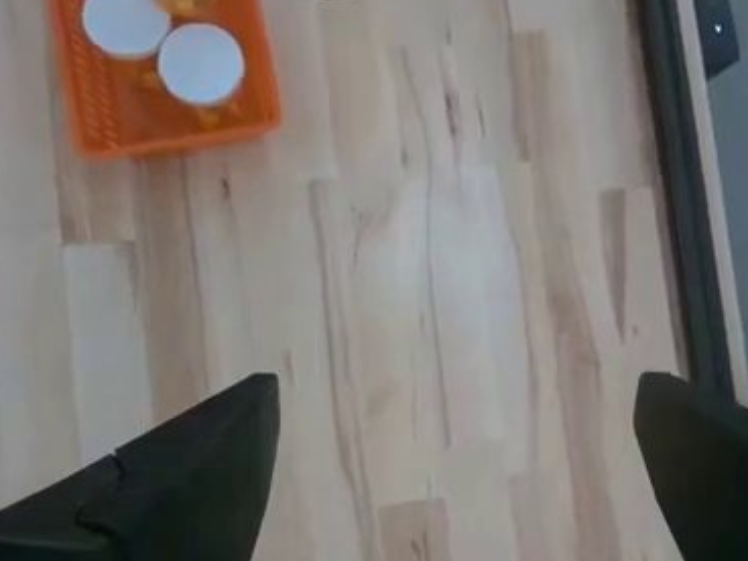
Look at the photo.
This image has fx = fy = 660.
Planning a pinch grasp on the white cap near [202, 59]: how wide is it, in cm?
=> 4.5
